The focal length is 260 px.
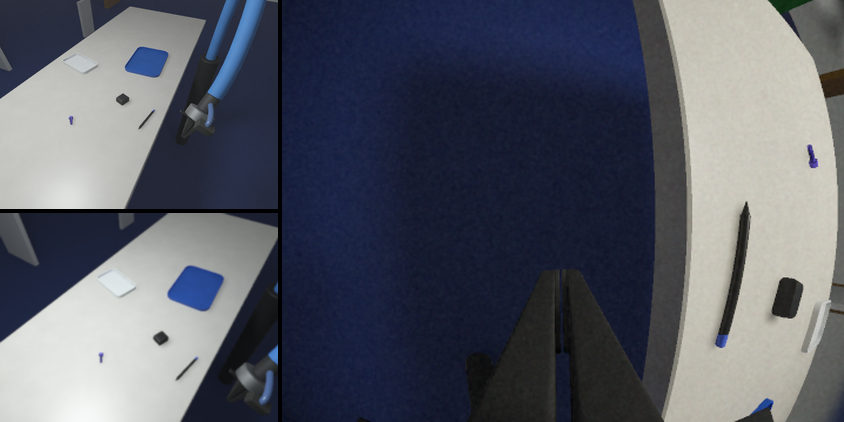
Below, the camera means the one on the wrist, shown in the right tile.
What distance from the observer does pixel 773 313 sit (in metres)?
0.179

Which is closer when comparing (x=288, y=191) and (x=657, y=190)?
(x=657, y=190)

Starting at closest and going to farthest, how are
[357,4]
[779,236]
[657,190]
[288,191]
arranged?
1. [657,190]
2. [779,236]
3. [288,191]
4. [357,4]

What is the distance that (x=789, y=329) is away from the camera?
0.219 metres

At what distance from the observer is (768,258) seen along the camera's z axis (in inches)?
6.76

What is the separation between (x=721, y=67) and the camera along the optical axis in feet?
0.482

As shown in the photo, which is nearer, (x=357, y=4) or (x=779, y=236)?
(x=779, y=236)

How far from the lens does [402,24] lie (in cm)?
59.7

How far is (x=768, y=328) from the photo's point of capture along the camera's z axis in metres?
0.185

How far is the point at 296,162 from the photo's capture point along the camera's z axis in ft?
1.609

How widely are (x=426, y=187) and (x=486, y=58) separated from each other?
1.463 feet

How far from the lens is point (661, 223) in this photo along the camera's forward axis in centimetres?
14.8

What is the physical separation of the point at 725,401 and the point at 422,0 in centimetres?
118.9

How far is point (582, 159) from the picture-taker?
84.5 centimetres

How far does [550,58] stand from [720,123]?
2.685 feet

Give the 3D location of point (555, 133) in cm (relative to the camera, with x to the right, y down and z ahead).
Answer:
(-2.4, -24.5, 80.8)

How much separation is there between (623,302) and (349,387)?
3.431 feet

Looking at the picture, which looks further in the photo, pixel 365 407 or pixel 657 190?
pixel 365 407

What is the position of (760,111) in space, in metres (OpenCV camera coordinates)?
(0.170, -0.084, 0.169)

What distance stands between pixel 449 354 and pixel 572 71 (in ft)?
3.353

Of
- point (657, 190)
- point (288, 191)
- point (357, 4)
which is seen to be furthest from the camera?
point (357, 4)

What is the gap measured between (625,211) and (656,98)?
788mm

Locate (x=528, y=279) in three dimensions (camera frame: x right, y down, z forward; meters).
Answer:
(-0.105, 0.212, 0.781)
